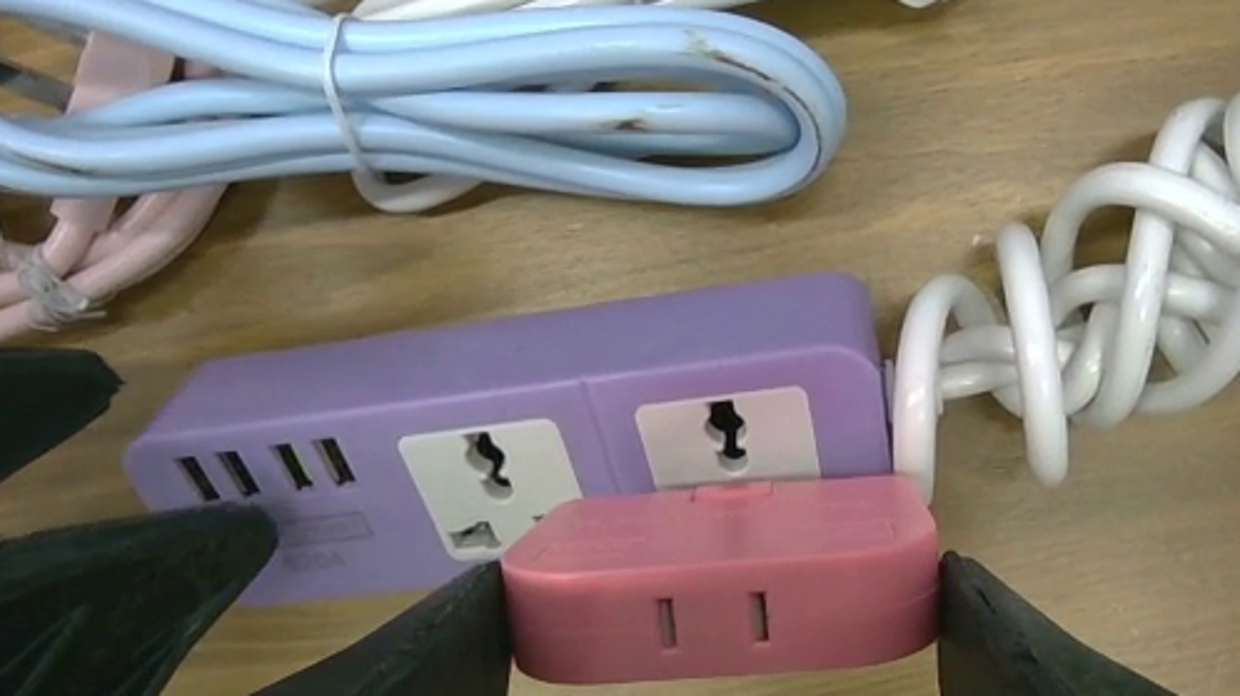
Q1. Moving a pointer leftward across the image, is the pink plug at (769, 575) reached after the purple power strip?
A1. no

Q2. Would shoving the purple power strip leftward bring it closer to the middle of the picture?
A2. no

